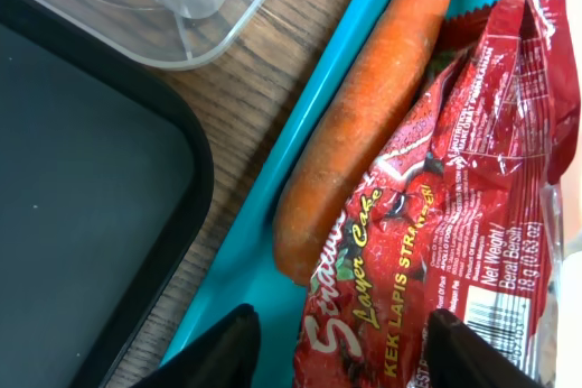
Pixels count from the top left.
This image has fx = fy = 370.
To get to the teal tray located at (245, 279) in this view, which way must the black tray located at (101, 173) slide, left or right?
right

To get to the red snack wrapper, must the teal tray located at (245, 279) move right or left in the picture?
right

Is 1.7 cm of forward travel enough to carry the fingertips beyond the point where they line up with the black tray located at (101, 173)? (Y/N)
N

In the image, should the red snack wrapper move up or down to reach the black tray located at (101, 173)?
up

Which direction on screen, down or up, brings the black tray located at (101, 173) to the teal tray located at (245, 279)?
down

